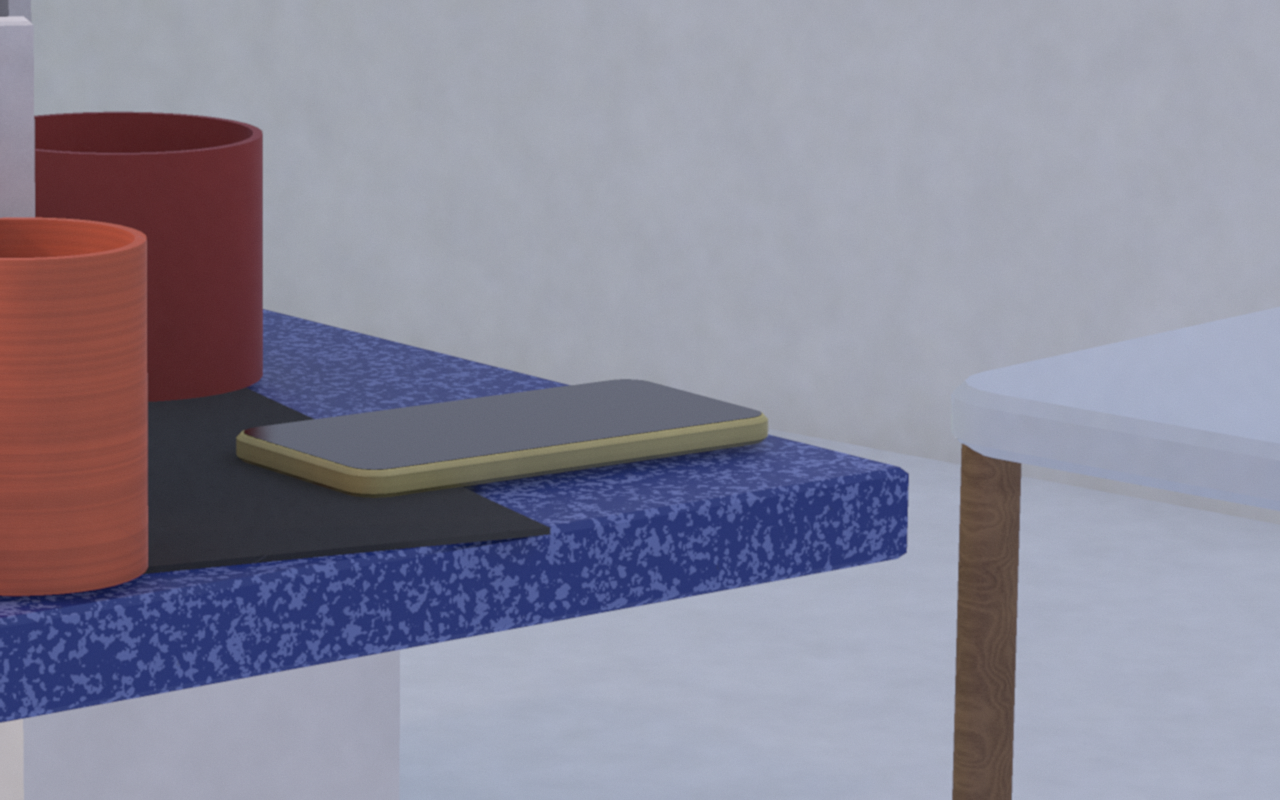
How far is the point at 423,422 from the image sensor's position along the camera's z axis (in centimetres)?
161.0

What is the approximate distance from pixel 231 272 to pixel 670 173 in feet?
9.938

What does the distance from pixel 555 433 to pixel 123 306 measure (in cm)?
20.8

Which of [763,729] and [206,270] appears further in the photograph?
[763,729]

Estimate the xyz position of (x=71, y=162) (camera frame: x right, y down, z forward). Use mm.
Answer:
(-174, -73, 1661)

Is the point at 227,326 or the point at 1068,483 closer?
the point at 227,326

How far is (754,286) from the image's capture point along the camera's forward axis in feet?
15.295

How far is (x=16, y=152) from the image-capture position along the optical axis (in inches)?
58.15

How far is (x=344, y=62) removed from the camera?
16.247ft

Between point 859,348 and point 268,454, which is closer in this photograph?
point 268,454

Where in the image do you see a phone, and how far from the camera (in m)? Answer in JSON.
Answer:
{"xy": [499, 437], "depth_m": 1.590}

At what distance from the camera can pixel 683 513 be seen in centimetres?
155.2

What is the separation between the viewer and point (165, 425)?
1641mm

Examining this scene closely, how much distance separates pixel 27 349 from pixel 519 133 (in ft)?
11.212

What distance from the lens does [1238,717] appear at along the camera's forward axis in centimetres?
373.0

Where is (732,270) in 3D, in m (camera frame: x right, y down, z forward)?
(0.080, -0.112, 4.676)

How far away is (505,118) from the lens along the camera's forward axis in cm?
482.8

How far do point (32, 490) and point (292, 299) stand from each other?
362.8 centimetres
